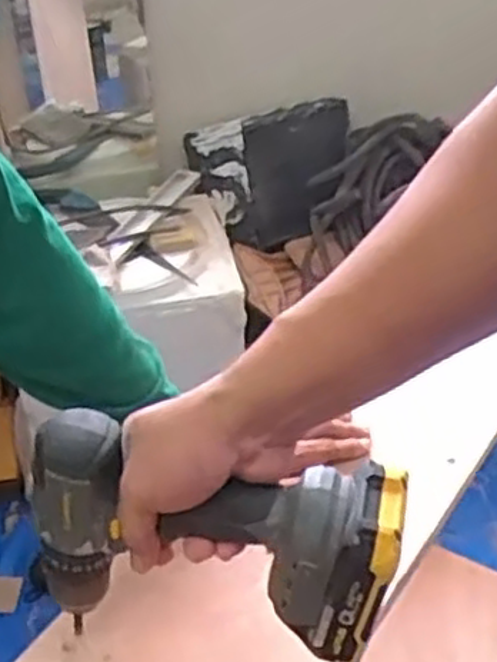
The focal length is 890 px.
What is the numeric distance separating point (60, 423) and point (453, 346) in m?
0.224

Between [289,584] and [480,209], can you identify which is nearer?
[480,209]

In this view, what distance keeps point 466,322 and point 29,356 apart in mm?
376

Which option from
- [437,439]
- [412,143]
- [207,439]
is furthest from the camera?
[412,143]

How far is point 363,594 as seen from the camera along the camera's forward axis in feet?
1.599

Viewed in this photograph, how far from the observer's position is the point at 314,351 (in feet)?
1.490

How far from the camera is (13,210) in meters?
0.674

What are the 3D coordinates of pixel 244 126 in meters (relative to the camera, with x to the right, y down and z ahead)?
(-0.010, -0.404, 1.833)

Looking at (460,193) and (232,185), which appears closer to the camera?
(460,193)

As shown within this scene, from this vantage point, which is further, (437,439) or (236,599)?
(437,439)

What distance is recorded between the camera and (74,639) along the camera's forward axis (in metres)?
0.627

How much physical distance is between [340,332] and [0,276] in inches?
12.65

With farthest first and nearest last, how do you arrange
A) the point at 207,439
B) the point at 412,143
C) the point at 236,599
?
the point at 412,143 > the point at 236,599 > the point at 207,439

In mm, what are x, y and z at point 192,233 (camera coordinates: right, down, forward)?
(-105, -174, 1652)

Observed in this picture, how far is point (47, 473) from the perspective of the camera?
50.9 cm

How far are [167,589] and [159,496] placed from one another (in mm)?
210

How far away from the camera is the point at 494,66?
6.799 ft

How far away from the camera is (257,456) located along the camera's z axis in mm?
488

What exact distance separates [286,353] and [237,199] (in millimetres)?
1437

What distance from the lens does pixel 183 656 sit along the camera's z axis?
2.046ft

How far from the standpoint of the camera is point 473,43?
202.1 centimetres

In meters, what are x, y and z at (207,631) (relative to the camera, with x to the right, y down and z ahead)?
(-0.030, 0.221, 0.642)

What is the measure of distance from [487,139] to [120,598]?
0.431 meters
